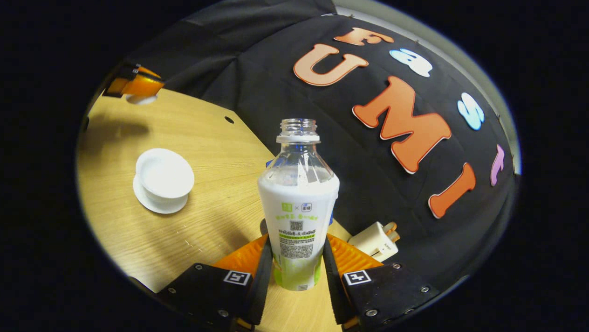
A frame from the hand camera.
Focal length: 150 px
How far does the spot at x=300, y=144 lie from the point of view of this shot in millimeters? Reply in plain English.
93 mm or so.
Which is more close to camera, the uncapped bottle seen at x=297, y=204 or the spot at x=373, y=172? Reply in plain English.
That's the uncapped bottle seen at x=297, y=204.
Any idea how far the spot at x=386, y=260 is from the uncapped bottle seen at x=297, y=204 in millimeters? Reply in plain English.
~713 mm
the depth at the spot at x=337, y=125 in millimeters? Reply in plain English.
It's about 488 mm away.
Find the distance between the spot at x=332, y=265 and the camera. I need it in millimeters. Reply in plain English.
The camera is 79 mm from the spot at x=332, y=265.
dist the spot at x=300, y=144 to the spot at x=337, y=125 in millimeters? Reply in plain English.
Best guess: 446 mm.
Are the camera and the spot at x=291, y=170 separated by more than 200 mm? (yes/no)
No.
